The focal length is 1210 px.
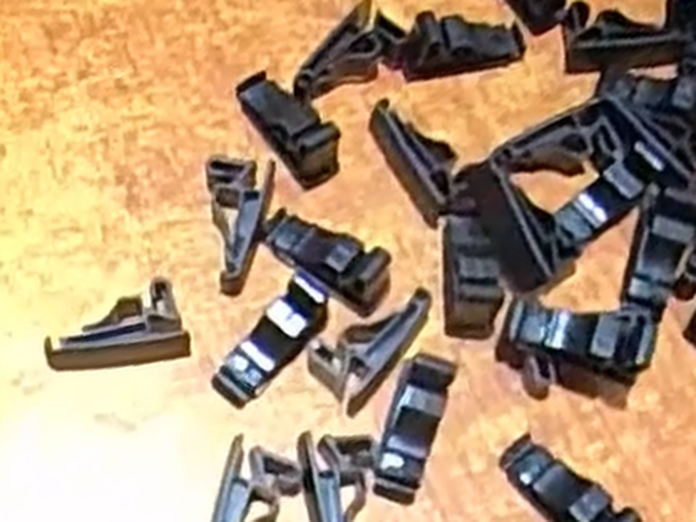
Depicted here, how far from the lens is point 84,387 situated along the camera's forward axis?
0.842 ft

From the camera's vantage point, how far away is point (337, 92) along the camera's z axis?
0.29 metres

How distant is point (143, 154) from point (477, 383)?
0.09m

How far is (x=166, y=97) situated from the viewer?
28.8cm

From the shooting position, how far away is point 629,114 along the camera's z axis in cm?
29.2

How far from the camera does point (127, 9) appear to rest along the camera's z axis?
0.29 metres

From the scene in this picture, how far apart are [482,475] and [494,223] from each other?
0.06 meters

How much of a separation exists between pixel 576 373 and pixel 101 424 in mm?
104

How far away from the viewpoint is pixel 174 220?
0.28m

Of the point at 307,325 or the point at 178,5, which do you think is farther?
the point at 178,5

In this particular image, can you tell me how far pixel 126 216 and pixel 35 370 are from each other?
42mm

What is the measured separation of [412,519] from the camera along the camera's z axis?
0.26 m

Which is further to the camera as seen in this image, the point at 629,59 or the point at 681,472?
the point at 629,59

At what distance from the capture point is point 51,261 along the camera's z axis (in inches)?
10.55

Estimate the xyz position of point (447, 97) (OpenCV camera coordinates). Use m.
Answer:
(0.024, -0.040, 0.299)

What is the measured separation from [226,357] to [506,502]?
2.65 inches

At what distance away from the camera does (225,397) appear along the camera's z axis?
0.858 ft

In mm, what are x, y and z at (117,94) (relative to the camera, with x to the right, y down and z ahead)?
(-55, -40, 285)

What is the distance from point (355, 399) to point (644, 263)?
0.242ft

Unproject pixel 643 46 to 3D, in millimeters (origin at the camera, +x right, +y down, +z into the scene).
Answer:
(72, -52, 304)
